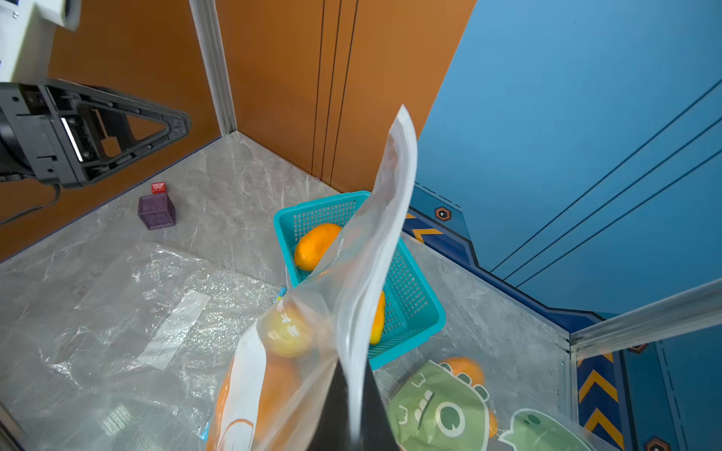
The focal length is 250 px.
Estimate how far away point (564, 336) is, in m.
0.65
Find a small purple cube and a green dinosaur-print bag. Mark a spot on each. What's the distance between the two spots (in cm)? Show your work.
Small purple cube: pixel (156, 211), depth ~ 57.2 cm
Green dinosaur-print bag: pixel (441, 409), depth ~ 40.7 cm
Difference across the image ~ 66.1 cm
Depth difference = 57.2 - 40.7 = 16.5 cm
Total distance = sqrt(difference across the image**2 + depth difference**2) = sqrt(66.1**2 + 16.5**2) = 68.1 cm
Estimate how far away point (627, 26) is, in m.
0.33
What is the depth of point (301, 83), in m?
0.64
